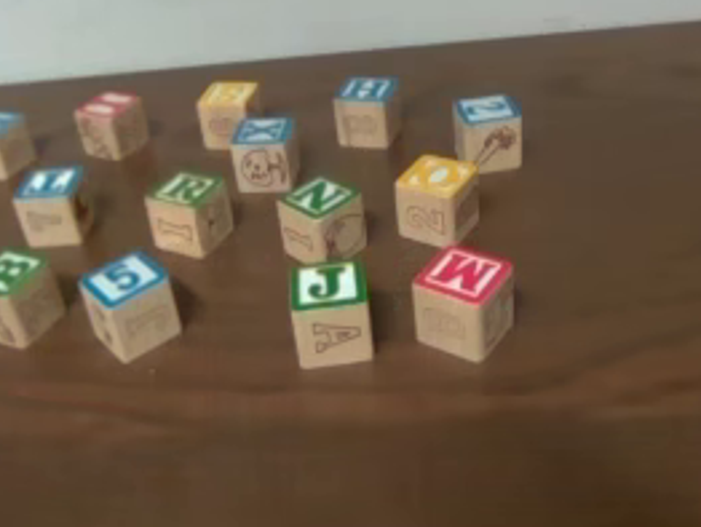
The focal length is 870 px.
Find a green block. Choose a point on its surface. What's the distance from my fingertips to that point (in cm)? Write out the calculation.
Where the fingertips would meet: pixel (297, 506), depth ≈ 9.5 cm
Green block: pixel (327, 284), depth ≈ 34.1 cm
Ahead = object depth - fingertip depth = 34.1 - 9.5 = 24.6 cm
Right of the fingertips ≈ 1.1 cm
Down from the fingertips ≈ 0.3 cm
Total distance = sqrt(ahead^2 + right^2 + down^2) = sqrt(24.6^2 + 1.1^2 + 0.3^2) = 24.6 cm
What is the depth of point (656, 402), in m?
0.309
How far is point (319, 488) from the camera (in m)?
0.297
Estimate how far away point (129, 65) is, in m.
0.629
